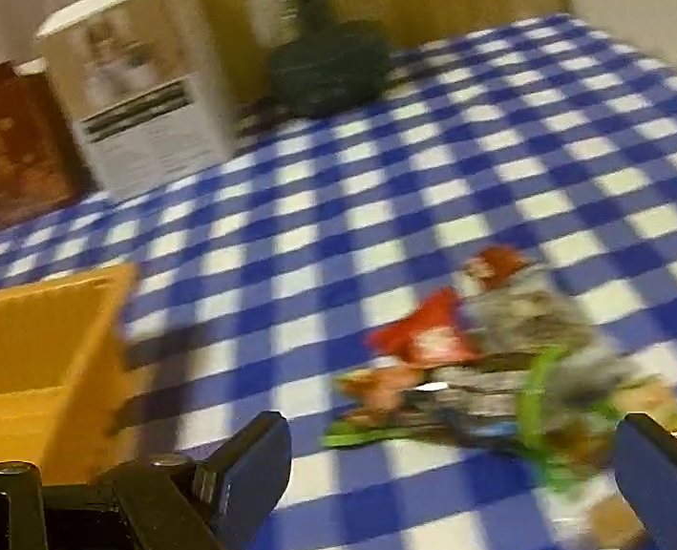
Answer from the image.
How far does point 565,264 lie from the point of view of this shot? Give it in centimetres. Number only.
38.5

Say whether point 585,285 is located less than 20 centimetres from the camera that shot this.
No.

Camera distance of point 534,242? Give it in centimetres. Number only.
41.3

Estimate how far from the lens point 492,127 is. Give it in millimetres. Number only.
560

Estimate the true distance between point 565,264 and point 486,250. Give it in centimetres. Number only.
4.5

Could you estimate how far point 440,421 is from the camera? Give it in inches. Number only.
11.6

